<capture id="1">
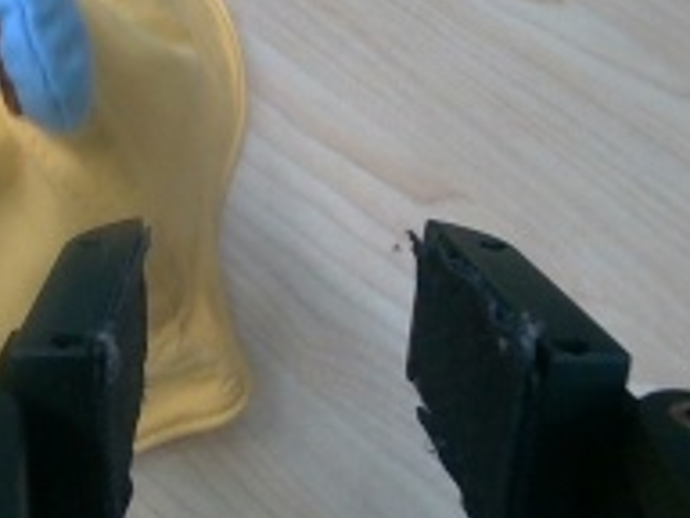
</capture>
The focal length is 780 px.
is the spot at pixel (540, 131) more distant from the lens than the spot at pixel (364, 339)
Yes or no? Yes.
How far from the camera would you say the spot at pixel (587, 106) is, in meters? Maybe 0.298 meters.
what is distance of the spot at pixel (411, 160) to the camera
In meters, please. Close to 0.271 meters.
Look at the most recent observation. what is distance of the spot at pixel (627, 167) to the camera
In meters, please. That's 0.292 meters.
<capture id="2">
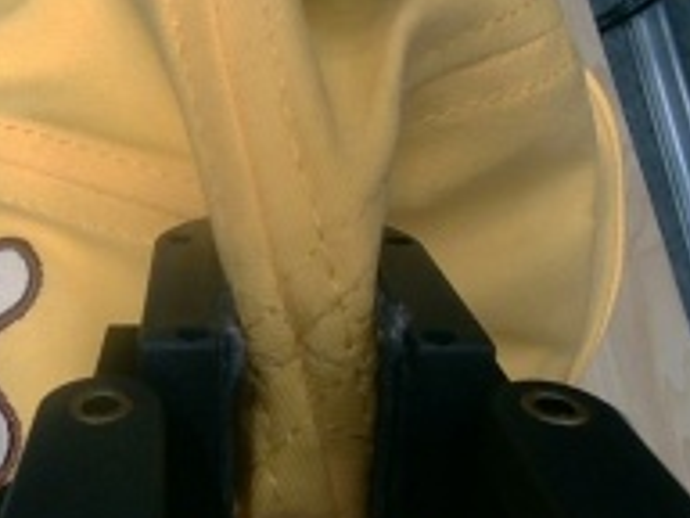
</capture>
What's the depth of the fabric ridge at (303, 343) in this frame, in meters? It's about 0.088 meters away.
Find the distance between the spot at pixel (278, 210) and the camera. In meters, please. I'd say 0.087 meters.
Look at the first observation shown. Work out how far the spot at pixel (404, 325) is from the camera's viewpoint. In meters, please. Approximately 0.249 meters.
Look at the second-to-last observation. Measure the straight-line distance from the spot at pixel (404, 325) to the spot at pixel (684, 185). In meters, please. I get 0.119 meters.
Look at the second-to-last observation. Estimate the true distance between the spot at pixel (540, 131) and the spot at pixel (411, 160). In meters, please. 0.050 meters or so.
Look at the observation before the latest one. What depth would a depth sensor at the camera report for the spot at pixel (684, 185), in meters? The spot at pixel (684, 185) sits about 0.296 meters away.
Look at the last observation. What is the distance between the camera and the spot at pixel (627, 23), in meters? Estimated at 1.372 meters.
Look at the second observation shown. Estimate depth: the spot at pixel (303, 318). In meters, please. It's about 0.088 meters away.
